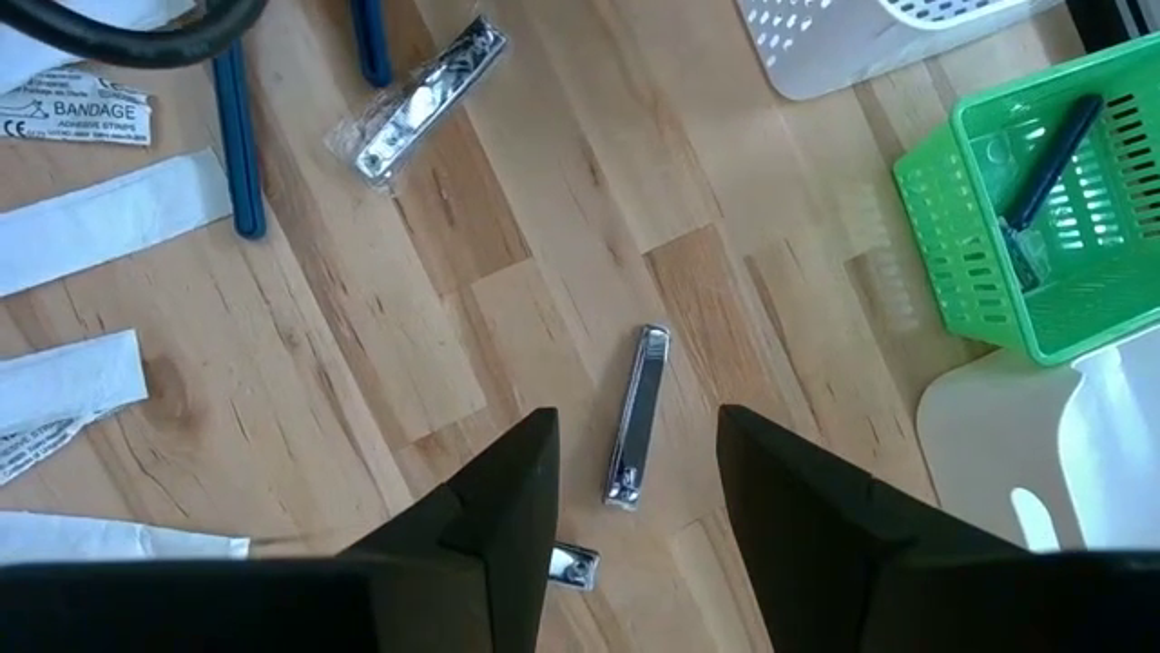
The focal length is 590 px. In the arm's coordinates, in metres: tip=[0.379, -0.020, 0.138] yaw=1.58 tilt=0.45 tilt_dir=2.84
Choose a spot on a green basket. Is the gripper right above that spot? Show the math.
Green basket: pixel (1093, 302)
Where the gripper would land: (565, 392)
Error right in the picture ≈ 0.241 m
Error up in the picture ≈ 0.041 m
Picture right, in the arm's axes = (cos(yaw), sin(yaw)) = (cos(1.58), sin(1.58)) = (-0.009, 1.000)
Picture up, in the arm's axes = (-sin(yaw), cos(yaw)) = (-1.000, -0.009)
Move = error right * picture right + error up * picture up = 0.241 * (-0.009, 1.000) + 0.041 * (-1.000, -0.009) = (-0.043, 0.241) m
New position = tip + move = (0.379, -0.020) + (-0.043, 0.241) = (0.336, 0.221) m
Distance to move = sqrt((-0.043)^2 + 0.241^2) = 0.245 m
Lined up (within 0.02 m)? 0.245 >= 0.02, so no
